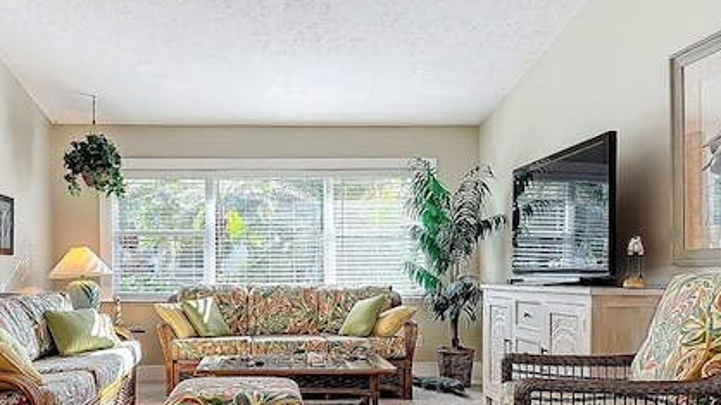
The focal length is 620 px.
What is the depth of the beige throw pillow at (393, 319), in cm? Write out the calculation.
Edge pixels: (372, 336), (409, 306)
Real size ≈ 39.2 cm
Size in pixels = sqrt((409 - 372)^2 + (336 - 306)^2) = 48 px
Distance = focal length * real size / size in pixels = 620 * 39.2 / 48 = 506.3 cm
